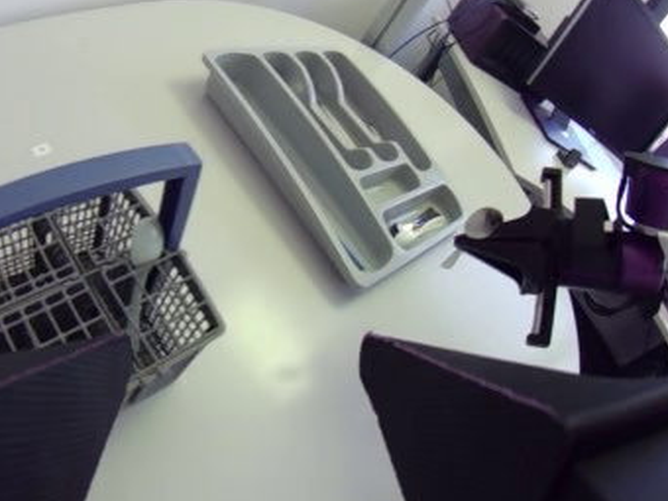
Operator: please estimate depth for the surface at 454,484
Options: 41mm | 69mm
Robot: 69mm
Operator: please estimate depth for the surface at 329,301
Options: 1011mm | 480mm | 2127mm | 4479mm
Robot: 480mm
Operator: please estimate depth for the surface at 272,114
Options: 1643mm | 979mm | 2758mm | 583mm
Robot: 583mm
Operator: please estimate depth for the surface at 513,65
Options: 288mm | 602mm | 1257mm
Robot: 1257mm
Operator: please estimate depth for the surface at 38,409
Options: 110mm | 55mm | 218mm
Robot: 55mm
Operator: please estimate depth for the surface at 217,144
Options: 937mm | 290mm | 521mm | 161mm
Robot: 521mm
